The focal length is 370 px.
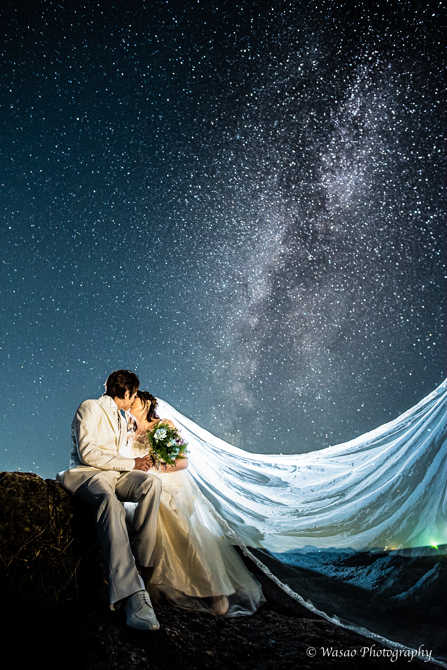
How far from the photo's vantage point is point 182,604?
307 centimetres

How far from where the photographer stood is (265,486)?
16.1 ft

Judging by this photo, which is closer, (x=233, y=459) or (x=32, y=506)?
(x=32, y=506)

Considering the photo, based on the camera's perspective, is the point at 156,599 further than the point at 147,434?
No

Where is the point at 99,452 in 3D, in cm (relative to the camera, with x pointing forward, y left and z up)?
(316, 106, -101)

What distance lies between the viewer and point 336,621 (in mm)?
3045

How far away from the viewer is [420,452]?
13.8 feet

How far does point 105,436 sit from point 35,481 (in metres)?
0.64

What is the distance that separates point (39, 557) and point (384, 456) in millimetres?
3751

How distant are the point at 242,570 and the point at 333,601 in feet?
2.77

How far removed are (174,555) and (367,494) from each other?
2.28 metres

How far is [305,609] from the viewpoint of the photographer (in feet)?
10.7

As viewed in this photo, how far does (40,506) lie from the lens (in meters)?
2.97

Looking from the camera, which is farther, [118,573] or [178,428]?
[178,428]

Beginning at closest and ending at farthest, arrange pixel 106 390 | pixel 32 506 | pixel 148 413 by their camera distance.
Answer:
pixel 32 506 → pixel 106 390 → pixel 148 413

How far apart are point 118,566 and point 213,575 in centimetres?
109

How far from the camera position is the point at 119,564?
2.56 metres

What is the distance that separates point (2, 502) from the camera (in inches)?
114

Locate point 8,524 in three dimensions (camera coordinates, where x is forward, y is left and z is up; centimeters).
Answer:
(283, 165, -145)

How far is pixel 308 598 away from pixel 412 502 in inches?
58.9

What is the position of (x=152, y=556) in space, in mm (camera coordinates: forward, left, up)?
(2969, 569, -1781)

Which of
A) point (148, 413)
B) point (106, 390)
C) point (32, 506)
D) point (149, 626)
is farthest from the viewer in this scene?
point (148, 413)

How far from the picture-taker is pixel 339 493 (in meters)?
4.46
